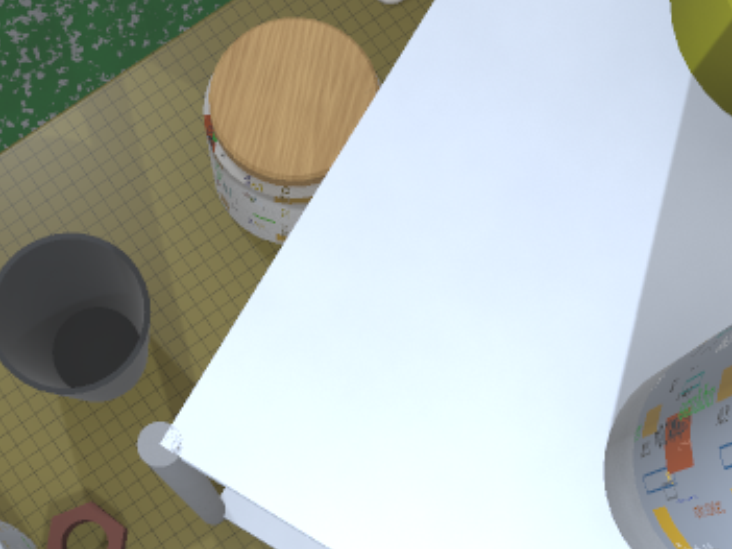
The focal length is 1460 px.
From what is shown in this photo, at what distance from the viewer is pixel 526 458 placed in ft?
1.508

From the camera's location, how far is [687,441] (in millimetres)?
365

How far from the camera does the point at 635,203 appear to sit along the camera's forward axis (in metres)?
0.480

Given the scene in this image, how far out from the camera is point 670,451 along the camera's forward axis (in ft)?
1.248

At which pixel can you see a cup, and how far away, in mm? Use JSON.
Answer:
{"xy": [71, 318], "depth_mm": 790}

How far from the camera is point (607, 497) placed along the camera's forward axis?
1.498 feet

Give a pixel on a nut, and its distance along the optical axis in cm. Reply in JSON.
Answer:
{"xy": [61, 537], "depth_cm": 74.8}

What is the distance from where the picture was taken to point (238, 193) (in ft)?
2.422
